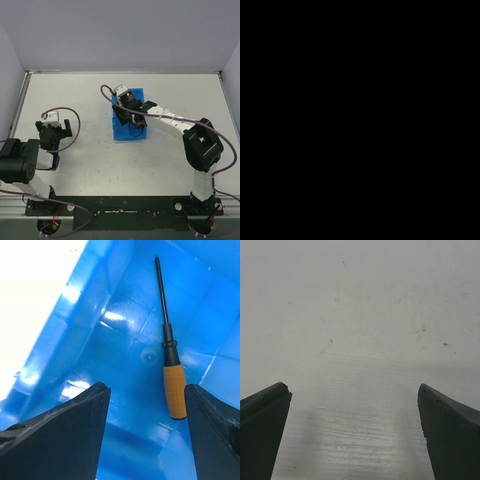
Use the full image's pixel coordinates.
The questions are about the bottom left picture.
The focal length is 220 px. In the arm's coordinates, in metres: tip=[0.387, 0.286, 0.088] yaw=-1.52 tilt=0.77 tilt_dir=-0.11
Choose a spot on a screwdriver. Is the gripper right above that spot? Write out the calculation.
Screwdriver: pixel (168, 342)
Where the gripper would land: (135, 368)
Error right in the picture ≈ 0.032 m
Error up in the picture ≈ 0.027 m
Picture right, in the arm's axes = (cos(yaw), sin(yaw)) = (cos(-1.52), sin(-1.52)) = (0.051, -0.999)
Picture up, in the arm's axes = (-sin(yaw), cos(yaw)) = (0.999, 0.051)
Move = error right · picture right + error up · picture up = 0.032 · (0.051, -0.999) + 0.027 · (0.999, 0.051) = (0.029, -0.031) m
Goal = tip + move = (0.387, 0.286) + (0.029, -0.031) = (0.416, 0.255) m
Length of the move = √(0.029² + (-0.031)²) = 0.042 m
Lined up (within 0.02 m)? 0.042 ≥ 0.02, so no
